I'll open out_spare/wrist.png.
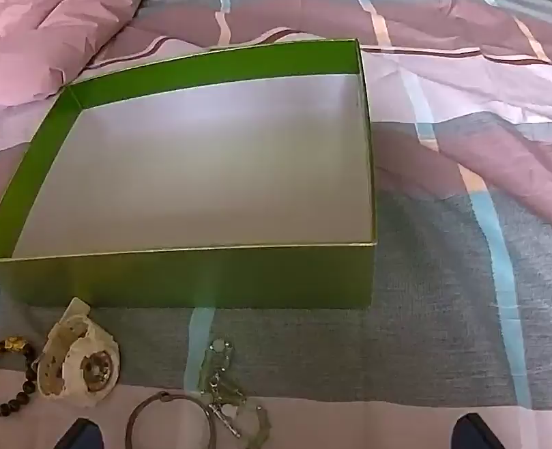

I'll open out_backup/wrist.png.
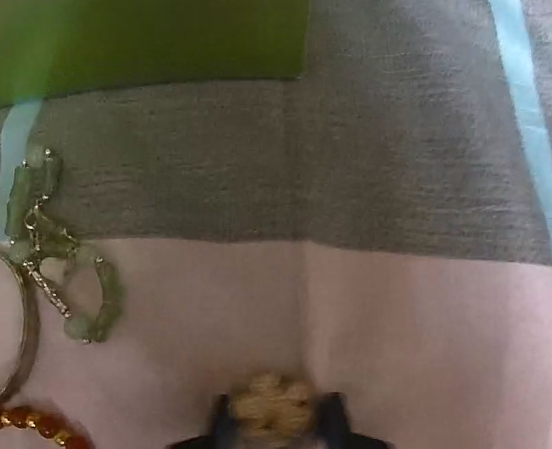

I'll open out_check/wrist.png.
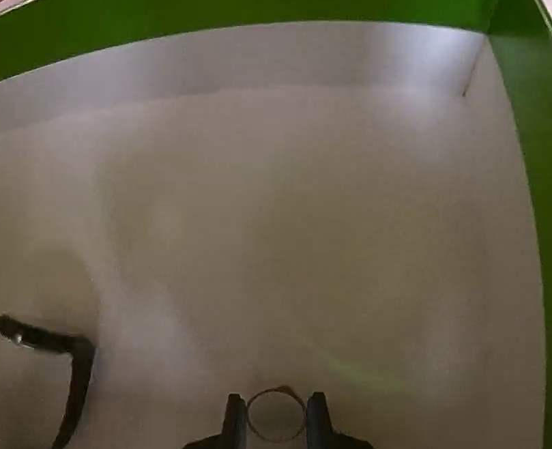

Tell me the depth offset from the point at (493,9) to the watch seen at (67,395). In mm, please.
23
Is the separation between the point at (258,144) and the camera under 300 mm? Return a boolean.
True
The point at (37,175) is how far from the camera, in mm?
173
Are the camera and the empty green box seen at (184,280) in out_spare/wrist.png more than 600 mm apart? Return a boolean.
False
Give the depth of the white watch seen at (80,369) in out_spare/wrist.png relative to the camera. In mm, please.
226
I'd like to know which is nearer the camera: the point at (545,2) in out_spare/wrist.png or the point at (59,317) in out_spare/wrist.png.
point at (59,317) in out_spare/wrist.png
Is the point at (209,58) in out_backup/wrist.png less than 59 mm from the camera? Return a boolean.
False
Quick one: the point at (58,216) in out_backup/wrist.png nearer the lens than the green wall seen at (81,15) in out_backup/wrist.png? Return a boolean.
False
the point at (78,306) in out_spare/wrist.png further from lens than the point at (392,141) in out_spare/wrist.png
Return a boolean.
False
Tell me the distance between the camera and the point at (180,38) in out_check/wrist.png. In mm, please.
141
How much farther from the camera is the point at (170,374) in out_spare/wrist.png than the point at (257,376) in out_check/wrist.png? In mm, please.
123
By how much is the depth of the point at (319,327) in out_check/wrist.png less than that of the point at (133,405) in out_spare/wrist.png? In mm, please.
110
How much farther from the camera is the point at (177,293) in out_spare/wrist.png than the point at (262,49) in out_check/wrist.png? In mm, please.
114
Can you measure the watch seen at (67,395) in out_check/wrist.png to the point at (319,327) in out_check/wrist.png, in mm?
97
